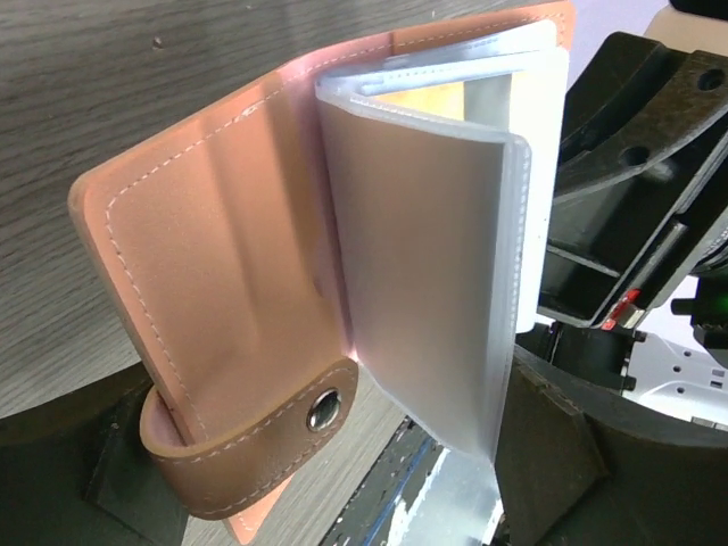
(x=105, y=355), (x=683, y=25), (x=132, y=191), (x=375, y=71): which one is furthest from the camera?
(x=683, y=25)

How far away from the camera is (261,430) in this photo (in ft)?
0.29

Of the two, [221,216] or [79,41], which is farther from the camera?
[79,41]

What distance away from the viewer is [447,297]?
98 mm

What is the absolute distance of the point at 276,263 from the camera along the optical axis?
0.332 feet

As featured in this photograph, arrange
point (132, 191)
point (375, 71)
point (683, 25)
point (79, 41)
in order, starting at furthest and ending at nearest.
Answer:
1. point (683, 25)
2. point (79, 41)
3. point (375, 71)
4. point (132, 191)

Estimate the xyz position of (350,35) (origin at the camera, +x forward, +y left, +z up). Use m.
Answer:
(0.239, 0.007, 0.116)

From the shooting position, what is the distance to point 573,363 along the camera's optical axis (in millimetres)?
471

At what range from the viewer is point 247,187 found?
90 millimetres

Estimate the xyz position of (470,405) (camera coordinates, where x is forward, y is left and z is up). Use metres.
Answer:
(0.112, -0.024, -0.030)

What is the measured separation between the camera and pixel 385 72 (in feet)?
0.32

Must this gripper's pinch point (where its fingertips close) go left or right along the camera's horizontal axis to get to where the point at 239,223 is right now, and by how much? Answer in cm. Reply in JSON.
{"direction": "left", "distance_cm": 1.7}

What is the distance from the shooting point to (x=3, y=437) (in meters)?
0.06

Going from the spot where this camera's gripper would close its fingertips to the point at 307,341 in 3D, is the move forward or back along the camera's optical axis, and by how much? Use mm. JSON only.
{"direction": "back", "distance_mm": 34}

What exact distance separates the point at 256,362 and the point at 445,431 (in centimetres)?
5.2

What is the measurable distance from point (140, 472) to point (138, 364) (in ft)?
0.09

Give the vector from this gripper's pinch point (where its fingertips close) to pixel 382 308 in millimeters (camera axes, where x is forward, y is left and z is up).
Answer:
(-35, -10, 10)

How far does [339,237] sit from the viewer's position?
0.366ft

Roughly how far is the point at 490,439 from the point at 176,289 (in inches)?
3.10

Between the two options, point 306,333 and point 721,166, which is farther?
point 721,166

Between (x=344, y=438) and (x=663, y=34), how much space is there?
0.888 ft

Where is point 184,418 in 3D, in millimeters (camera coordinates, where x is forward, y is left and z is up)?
(92, 34, -28)

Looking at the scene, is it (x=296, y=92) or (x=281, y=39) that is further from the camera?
(x=281, y=39)

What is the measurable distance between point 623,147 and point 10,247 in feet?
0.62

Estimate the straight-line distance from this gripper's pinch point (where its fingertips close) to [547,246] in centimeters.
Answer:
8.3

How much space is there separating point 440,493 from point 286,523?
29.6cm

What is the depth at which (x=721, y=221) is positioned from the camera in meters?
0.18
